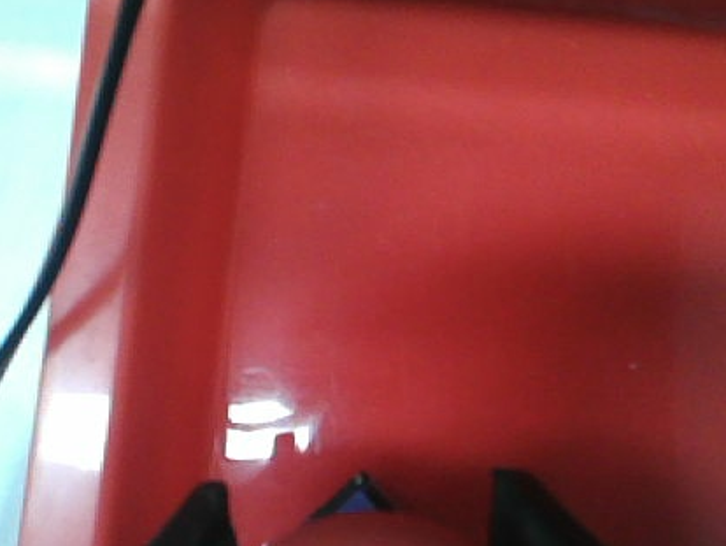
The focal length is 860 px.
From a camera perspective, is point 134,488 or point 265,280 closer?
point 134,488

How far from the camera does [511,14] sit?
17.4 centimetres

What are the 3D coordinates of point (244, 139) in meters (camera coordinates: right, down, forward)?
(-0.023, -0.026, 0.169)

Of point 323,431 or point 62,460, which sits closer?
point 62,460

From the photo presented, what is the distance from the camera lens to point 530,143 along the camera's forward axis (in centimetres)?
17.2

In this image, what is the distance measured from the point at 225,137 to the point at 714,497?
4.53 inches

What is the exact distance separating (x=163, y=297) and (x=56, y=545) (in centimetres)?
4.2

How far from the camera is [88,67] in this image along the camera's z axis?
5.58 inches

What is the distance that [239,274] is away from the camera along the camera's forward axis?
167 millimetres

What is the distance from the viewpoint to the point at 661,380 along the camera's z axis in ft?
0.55

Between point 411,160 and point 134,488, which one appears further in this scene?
point 411,160

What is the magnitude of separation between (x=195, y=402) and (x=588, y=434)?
0.07 meters

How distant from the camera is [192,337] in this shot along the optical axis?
0.15 meters

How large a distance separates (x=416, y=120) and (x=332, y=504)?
0.250 ft

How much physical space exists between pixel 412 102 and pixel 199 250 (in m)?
0.05

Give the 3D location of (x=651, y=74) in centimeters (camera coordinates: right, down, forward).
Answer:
(5.7, -3.9, 17.4)

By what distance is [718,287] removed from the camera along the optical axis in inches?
6.69

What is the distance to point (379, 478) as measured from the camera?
0.16 metres

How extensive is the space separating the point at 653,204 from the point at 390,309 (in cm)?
5.6

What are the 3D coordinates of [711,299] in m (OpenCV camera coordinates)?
(0.068, 0.005, 0.170)

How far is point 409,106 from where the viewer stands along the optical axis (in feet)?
0.56
